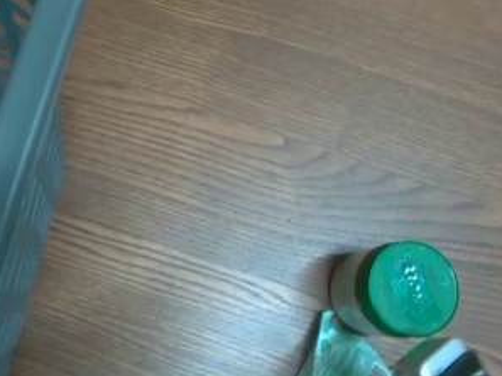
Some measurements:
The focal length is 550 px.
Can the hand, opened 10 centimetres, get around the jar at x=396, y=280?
Yes.

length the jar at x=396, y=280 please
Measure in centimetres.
9.6 centimetres.

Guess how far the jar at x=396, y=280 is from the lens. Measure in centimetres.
37.4 centimetres.

